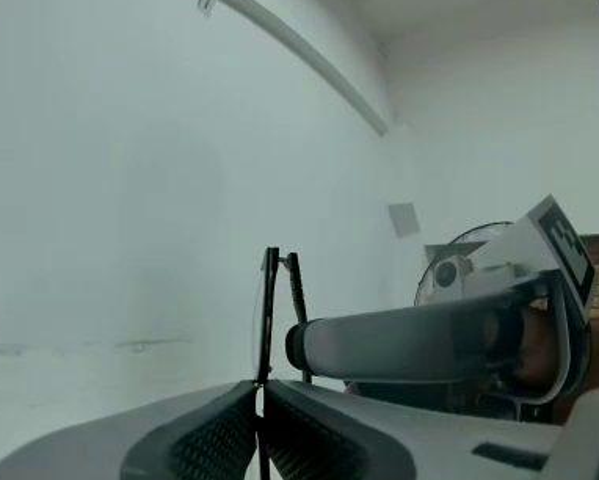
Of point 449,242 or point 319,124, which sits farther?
point 449,242

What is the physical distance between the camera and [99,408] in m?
0.28

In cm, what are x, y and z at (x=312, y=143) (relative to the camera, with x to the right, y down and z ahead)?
(5.6, -36.5, 88.6)

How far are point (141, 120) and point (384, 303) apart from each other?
4.372 ft

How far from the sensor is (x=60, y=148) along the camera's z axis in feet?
0.94

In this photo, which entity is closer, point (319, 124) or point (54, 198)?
point (54, 198)

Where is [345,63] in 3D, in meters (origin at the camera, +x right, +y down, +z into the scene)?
(0.273, -0.937, 1.143)

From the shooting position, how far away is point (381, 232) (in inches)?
51.90

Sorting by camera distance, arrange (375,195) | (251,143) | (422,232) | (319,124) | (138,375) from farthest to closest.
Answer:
(422,232), (375,195), (319,124), (251,143), (138,375)

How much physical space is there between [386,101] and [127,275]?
6.148 feet

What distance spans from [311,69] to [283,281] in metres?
0.94

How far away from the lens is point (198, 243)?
0.49 metres

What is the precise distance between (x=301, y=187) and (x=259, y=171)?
0.613 ft

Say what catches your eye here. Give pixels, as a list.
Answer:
- glasses (265, 323)

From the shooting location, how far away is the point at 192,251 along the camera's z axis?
18.86 inches

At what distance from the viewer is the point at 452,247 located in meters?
1.37

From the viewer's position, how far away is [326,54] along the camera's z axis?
99.6 centimetres

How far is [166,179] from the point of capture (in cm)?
45.0
